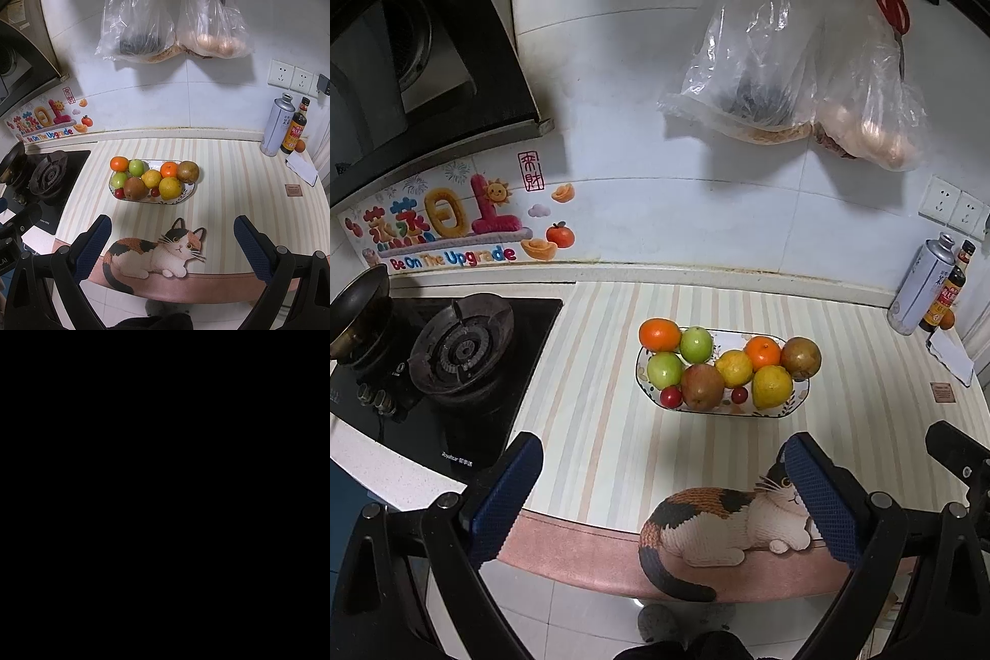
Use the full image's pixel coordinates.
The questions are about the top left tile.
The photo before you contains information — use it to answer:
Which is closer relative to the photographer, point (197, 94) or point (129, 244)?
point (129, 244)

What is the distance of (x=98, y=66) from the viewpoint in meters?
0.420

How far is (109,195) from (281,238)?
1.814ft

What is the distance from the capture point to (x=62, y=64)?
0.397 metres

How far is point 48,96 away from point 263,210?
94.0 cm

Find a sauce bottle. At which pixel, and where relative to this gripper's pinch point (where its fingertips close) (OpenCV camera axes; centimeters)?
[296, 127], offset (45.4, -18.4, 27.1)

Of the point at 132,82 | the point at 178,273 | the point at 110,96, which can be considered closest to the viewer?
the point at 178,273

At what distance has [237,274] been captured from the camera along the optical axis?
28.8 centimetres

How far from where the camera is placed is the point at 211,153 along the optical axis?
54.9cm

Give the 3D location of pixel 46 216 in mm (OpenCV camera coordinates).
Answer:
(-474, 194, 466)

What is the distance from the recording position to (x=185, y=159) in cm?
55.0

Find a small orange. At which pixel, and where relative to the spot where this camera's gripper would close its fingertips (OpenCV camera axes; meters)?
[301, 146], offset (0.541, -0.128, 0.330)

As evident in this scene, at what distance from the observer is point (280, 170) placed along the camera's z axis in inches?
17.99

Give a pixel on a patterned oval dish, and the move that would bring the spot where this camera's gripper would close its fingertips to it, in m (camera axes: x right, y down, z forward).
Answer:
[186, 196], offset (0.052, 0.044, 0.300)

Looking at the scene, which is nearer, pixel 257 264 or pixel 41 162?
pixel 257 264

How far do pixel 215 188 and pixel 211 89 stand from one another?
315 mm

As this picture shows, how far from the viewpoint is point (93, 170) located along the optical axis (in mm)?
584

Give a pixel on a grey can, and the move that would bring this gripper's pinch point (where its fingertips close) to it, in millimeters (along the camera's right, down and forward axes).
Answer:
(277, 127), offset (356, -171, 278)

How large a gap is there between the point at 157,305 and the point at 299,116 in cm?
133.0

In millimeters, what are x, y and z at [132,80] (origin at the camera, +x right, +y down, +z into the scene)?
(-109, -281, 462)

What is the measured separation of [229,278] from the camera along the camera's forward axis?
0.942 feet
